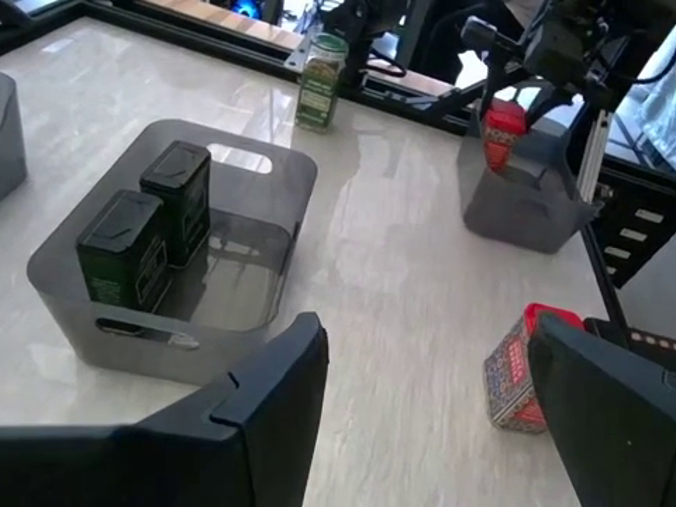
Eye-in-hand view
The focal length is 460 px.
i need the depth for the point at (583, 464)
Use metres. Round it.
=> I'd estimate 0.08 metres.
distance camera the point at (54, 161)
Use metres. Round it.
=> Maybe 0.45 metres.
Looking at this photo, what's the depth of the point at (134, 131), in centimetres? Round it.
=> Roughly 51 centimetres from the viewpoint.
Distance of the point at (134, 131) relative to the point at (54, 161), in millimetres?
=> roughly 88 millimetres
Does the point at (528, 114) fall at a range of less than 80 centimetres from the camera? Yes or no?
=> yes
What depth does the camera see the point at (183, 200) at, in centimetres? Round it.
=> About 34 centimetres from the camera.
